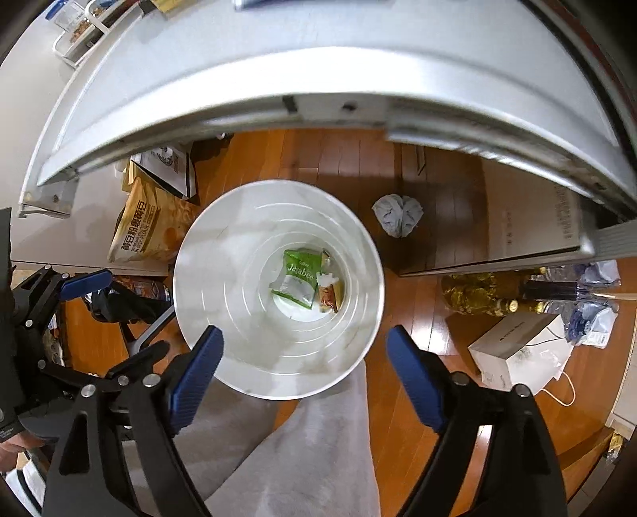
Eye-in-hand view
depth from camera for the point at (x=310, y=277)
Answer: The point at (x=310, y=277) has a depth from the camera of 52.5 cm.
quick q: the point at (x=310, y=145) under 200 cm from the cam? Reply YES or NO.
Answer: YES.
Find the depth of the point at (x=167, y=269).
Answer: The point at (x=167, y=269) appears at a camera distance of 87.5 cm.
What distance separates the point at (x=325, y=344) from the camera?
Answer: The z-distance from the camera to the point at (x=325, y=344) is 38.3 cm.
Distance from camera to the point at (x=280, y=146): does it exceed 200 cm? Reply YES or NO.
Answer: NO.
If I drew a straight line from the point at (x=167, y=269) to the point at (x=280, y=146), how long would it be?
Answer: The point at (x=280, y=146) lies at a distance from the point at (x=167, y=269) of about 65.2 cm.
Would you say the point at (x=138, y=310) sits under 140 cm away from the camera? Reply YES or NO.
Answer: YES.
Depth to the point at (x=395, y=288), please.
Answer: The depth of the point at (x=395, y=288) is 73.2 cm.
